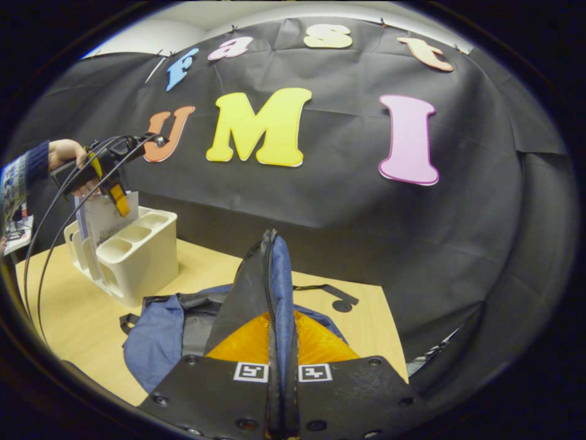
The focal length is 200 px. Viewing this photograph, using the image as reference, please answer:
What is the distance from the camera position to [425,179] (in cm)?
40.9

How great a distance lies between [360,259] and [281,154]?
1.370 ft

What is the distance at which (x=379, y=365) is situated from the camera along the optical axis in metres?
0.06

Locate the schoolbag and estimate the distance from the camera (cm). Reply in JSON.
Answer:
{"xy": [275, 275], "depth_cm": 15.0}

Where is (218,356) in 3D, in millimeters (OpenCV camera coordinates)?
(-35, 75, 71)

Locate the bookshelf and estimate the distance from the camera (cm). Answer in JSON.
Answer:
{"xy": [144, 256], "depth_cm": 32.5}

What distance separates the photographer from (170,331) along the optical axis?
0.816 ft

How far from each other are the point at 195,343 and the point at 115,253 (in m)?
0.29

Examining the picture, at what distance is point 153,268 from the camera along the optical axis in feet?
1.17

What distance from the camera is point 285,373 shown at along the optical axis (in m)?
0.07

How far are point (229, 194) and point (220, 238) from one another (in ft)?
0.59

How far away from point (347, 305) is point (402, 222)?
0.964 ft

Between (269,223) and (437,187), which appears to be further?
(269,223)

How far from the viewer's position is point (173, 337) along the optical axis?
237 mm

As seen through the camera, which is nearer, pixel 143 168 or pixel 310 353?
pixel 310 353

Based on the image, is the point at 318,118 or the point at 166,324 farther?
the point at 318,118

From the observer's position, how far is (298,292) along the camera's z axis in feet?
1.72

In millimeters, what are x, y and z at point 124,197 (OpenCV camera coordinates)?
(-396, -74, 349)

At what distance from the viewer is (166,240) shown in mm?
404
